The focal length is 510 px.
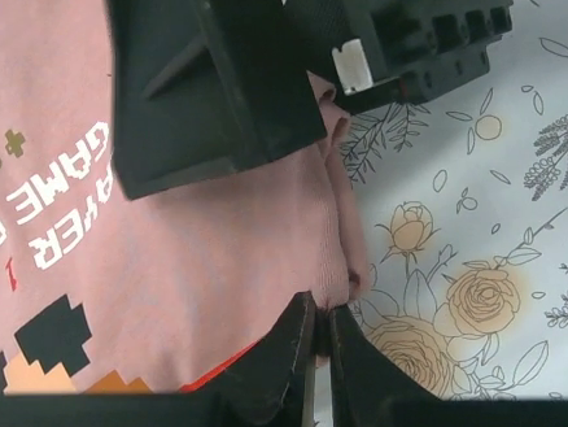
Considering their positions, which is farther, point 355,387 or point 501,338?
point 501,338

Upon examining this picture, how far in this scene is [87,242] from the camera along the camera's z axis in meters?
0.192

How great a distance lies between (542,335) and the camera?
0.183 metres

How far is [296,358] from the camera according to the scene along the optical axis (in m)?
0.096

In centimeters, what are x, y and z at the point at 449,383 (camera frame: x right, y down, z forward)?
(6.6, 6.8, 19.4)

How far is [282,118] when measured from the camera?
9.8 centimetres

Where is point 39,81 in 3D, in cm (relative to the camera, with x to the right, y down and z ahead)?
(-9.1, -4.9, 20.1)

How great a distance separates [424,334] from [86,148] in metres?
0.147

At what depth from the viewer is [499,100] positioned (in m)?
0.181

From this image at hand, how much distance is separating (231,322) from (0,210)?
4.12 inches

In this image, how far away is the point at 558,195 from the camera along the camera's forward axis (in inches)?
7.00

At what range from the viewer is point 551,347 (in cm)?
18.2

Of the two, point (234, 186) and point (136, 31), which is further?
point (234, 186)

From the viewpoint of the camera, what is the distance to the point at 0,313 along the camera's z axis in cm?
20.8

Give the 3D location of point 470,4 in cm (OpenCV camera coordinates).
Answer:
(4.0, -4.5, 10.9)

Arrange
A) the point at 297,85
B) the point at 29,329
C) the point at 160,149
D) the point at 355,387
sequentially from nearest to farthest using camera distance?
the point at 355,387, the point at 297,85, the point at 160,149, the point at 29,329

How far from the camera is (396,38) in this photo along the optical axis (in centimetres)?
9.2

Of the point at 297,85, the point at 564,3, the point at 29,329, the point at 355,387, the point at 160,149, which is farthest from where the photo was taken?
the point at 29,329

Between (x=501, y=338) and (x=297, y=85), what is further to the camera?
(x=501, y=338)

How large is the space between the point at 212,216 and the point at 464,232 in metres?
0.094

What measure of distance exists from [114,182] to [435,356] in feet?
0.453

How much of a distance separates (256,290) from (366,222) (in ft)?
0.179
